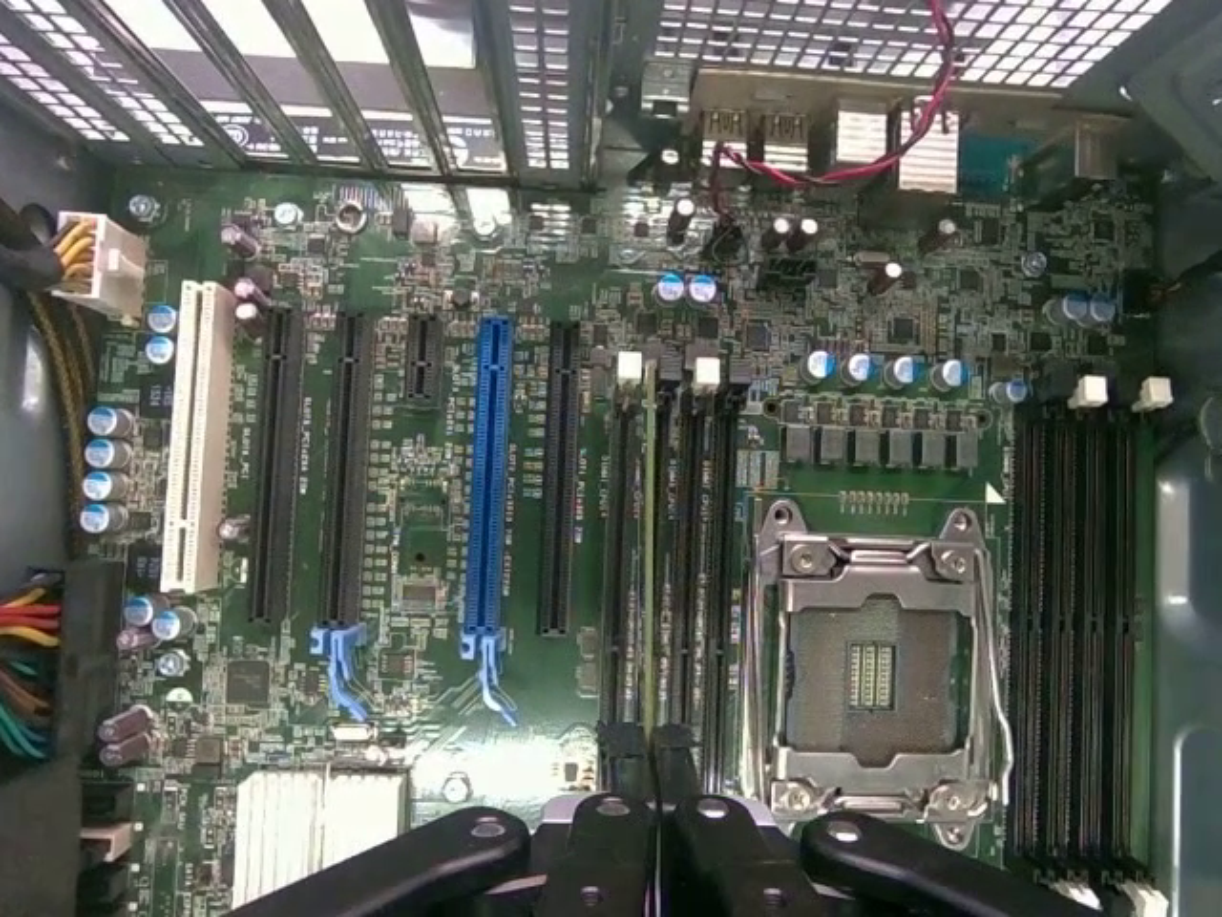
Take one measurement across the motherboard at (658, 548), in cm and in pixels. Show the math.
Actual span: about 30.3 cm
Edge pixels: (94, 542), (1117, 554)
Apparent span = sqrt((1117 - 94)^2 + (554 - 542)^2) = 1023 px
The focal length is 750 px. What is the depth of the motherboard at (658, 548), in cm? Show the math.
Distance = focal length * actual span / apparent span = 750 * 30.3 / 1023 = 22.2 cm
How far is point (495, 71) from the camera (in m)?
0.166
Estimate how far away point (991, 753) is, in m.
0.223
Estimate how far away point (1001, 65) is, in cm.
18.8
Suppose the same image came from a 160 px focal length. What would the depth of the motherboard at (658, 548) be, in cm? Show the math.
Distance = focal length * actual span / apparent span = 160 * 30.3 / 1023 = 4.7 cm
